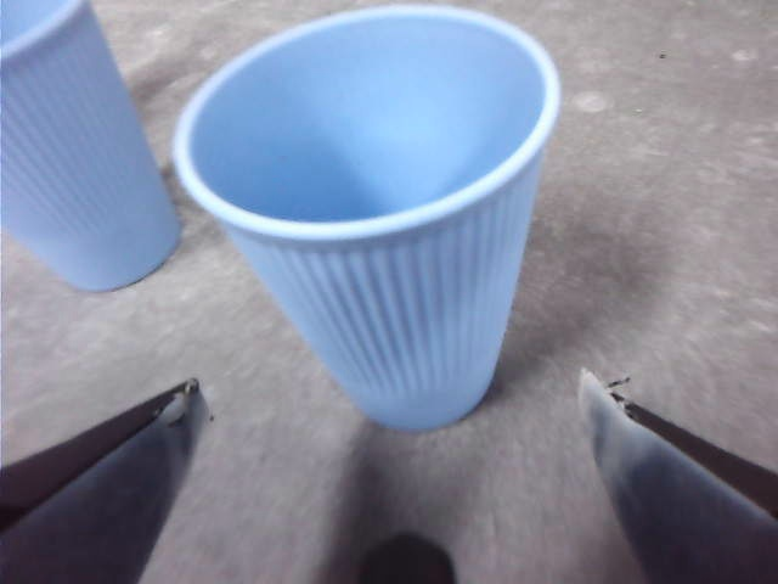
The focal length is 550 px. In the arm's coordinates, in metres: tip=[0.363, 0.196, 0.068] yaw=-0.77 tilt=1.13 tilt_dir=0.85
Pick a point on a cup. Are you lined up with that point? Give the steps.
Cup: pixel (376, 231)
Where the gripper would land, going straight down: (398, 396)
Offset right in the image ≈ 0.001 m
Offset up in the image ≈ 0.001 m
Image right, in the arm's axes = (cos(yaw), sin(yaw)) = (cos(-0.77), sin(-0.77)) = (0.718, -0.696)
Image up, in the arm's axes = (-sin(yaw), cos(yaw)) = (0.696, 0.718)
Move = offset right * image right + offset up * image up = 0.001 * (0.718, -0.696) + 0.001 * (0.696, 0.718) = (0.001, 0.000) m
Target = tip + move = (0.363, 0.196) + (0.001, 0.000) = (0.364, 0.196) m
Length of the move = sqrt(0.001^2 + 0.000^2) = 0.001 m
Lined up (within 0.02 m)? 0.001 < 0.02, so yes
